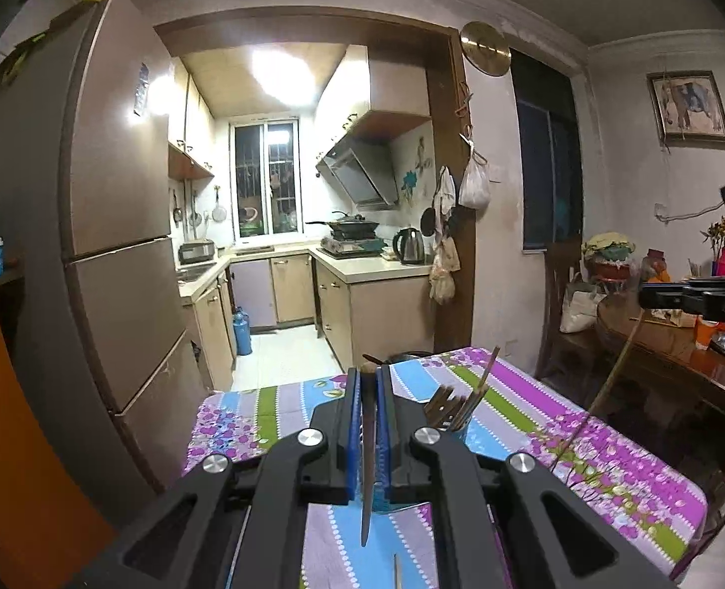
(1) From the camera's point of view, is point column 313, row 372 or point column 218, row 173 farther away? Reply in plain English.
Solution: Point column 218, row 173 is deeper.
(2) Looking at this photo, what's the depth of point column 618, row 245 (metres)? No need to be exact. Reply in plain English.
Solution: Close to 1.5 m.
(3) How far is point column 309, row 322 beyond point column 295, row 511 as seen from the camera (metres)? No need to be exact. Reply in plain English.
Solution: About 3.0 m further away.
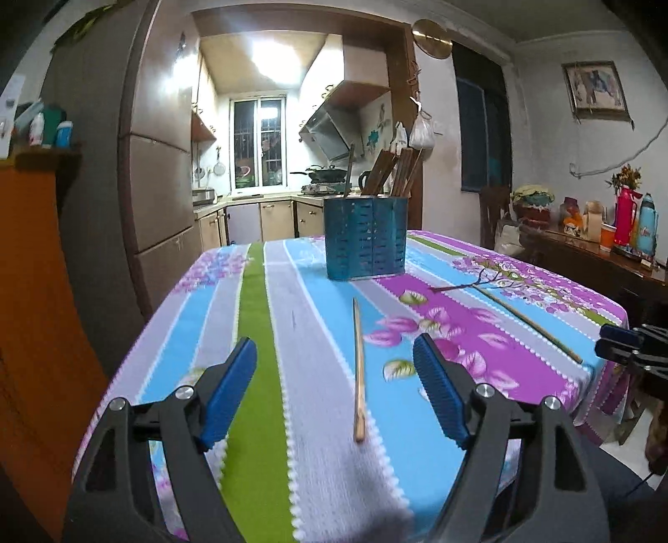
(4) From the camera's point of view, is point column 201, row 203 or point column 236, row 463 farther away? Reply in plain English.
Solution: Point column 201, row 203 is deeper.
(5) Looking at this photo, what's the depth of point column 216, row 164 (metres)? No need to be exact. Reply in plain English.
Solution: Close to 2.8 m.
(6) How far is point column 298, row 77 beyond point column 370, row 196 as seen from the camera (metres)? No need to be exact. Reply in plain English.
Solution: About 2.0 m further away.
